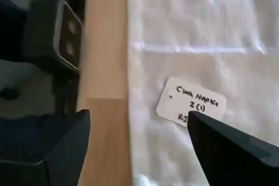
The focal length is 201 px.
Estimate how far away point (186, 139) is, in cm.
16.0
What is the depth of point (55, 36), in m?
0.135
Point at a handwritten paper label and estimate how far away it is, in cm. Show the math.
Position in the image: (190, 105)
Endpoints: (161, 94), (222, 118)
Size in pixels = √((222 − 161)² + (118 − 94)²) = 66 px
True size ≈ 5.2 cm
Distance from the camera = focal length × true size ÷ size in pixels = 201 × 5.2 ÷ 66 = 15.8 cm
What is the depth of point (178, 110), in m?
0.165
